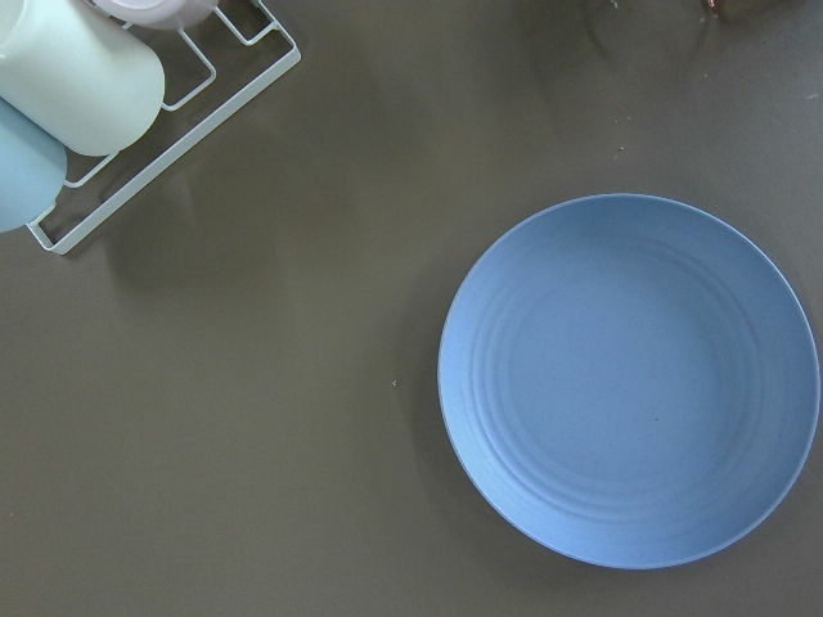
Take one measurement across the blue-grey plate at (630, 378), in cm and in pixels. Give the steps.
Real span ≈ 22.5 cm
Opposite edges: (628, 194), (628, 567)
Span in the image = 567 - 194 = 373 px
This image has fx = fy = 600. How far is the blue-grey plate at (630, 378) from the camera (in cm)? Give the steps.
Depth = focal length · real span / span in the image = 600 · 22.5 / 373 = 36.2 cm
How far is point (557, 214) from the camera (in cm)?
37.9
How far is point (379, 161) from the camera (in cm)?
41.9
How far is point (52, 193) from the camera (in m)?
0.34
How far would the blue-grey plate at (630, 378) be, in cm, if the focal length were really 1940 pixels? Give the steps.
Depth = focal length · real span / span in the image = 1940 · 22.5 / 373 = 117.0 cm
